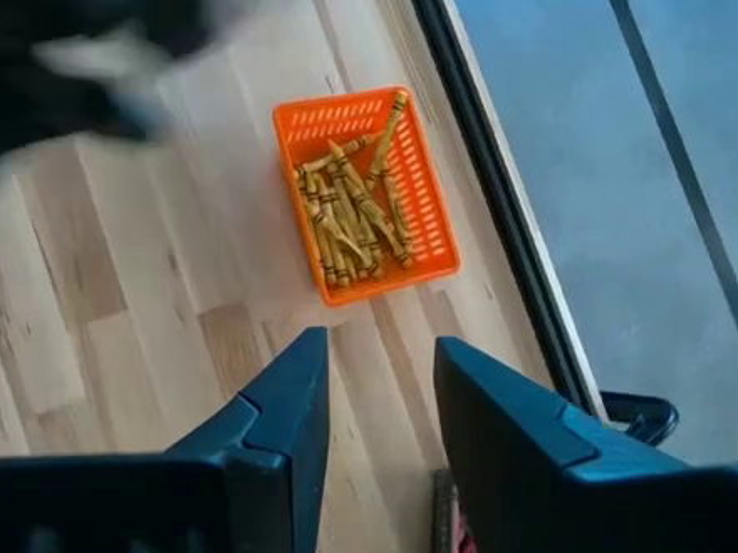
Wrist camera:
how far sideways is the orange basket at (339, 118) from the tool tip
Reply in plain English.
The arm's lateral step to align the jaws with the orange basket is 1.3 centimetres to the left.
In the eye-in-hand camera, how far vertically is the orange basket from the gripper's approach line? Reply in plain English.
The up/down offset of the orange basket from the tool axis, in the tool frame, is 1.2 centimetres up.
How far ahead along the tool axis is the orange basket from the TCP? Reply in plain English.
Only counting the approach direction, the orange basket is forward of the fingertip plane by 34.6 centimetres.
